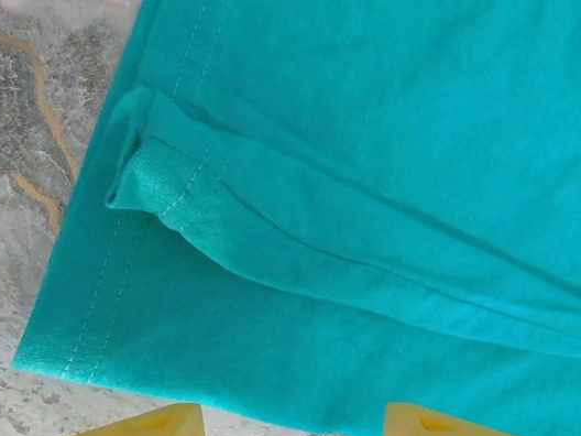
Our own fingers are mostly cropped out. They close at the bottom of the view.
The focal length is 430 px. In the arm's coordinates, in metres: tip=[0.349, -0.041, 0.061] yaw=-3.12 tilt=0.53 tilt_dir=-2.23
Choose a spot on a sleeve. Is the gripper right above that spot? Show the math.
Sleeve: at (166, 182)
Going straight down, the gripper lands at: (248, 376)
Offset right in the image ≈ -0.024 m
Offset up in the image ≈ 0.056 m
Image right, in the arm's axes = (cos(yaw), sin(yaw)) = (cos(-3.12), sin(-3.12)) = (-1.000, -0.022)
Image up, in the arm's axes = (-sin(yaw), cos(yaw)) = (0.022, -1.000)
Move = offset right × image right + offset up × image up = -0.024 × (-1.000, -0.022) + 0.056 × (0.022, -1.000) = (0.025, -0.055) m
Target = tip + move = (0.349, -0.041) + (0.025, -0.055) = (0.374, -0.096) m
Distance to move = √(0.025² + (-0.055)²) = 0.060 m
Lined up (within 0.02 m)? 0.060 ≥ 0.02, so no
